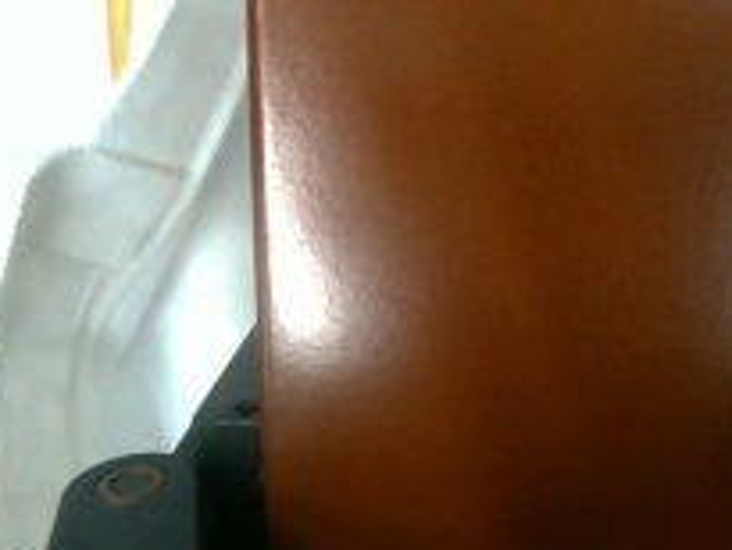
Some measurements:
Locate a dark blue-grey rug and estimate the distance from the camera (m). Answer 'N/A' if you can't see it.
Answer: N/A
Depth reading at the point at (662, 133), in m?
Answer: 0.063 m
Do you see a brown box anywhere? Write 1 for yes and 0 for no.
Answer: 1
